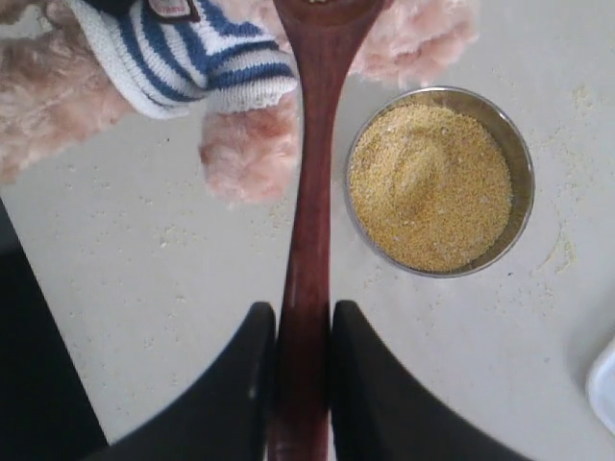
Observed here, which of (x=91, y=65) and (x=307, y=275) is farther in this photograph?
(x=91, y=65)

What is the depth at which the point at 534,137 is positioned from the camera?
0.417 meters

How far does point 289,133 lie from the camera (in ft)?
0.754

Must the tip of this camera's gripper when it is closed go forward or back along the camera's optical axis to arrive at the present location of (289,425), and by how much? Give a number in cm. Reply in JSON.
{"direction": "back", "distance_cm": 2.3}

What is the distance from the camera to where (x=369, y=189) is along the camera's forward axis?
0.354 meters

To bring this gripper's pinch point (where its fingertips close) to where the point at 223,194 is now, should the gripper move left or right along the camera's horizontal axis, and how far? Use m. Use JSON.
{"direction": "left", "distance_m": 0.039}

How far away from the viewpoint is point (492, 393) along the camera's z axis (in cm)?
39.8

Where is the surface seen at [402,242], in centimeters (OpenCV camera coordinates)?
(7.3, 2.4, 35.6)

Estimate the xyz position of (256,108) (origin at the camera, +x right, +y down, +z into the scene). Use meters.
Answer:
(-0.024, -0.049, 0.228)

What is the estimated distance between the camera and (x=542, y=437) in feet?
1.306

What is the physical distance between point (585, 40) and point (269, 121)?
0.351 meters

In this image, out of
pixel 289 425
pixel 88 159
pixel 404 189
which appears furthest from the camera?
pixel 88 159

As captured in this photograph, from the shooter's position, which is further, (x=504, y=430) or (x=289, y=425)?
(x=504, y=430)

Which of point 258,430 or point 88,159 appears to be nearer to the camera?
point 258,430

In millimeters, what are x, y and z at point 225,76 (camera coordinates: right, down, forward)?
(-38, -64, 227)

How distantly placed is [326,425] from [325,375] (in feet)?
0.035

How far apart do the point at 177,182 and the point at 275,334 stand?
315 mm

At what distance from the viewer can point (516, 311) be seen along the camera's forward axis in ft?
1.328

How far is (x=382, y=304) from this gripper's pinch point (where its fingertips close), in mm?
289

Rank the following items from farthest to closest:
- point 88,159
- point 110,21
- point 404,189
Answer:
point 88,159 → point 404,189 → point 110,21

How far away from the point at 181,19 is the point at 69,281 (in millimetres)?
260

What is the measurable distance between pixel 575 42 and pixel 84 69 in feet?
1.336

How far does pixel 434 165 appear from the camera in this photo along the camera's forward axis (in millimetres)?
371

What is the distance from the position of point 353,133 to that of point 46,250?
26.8 cm

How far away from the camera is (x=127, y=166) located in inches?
15.46

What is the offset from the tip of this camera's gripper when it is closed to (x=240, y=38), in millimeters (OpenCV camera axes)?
(-29, -111, 100)

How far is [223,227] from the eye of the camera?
394 millimetres
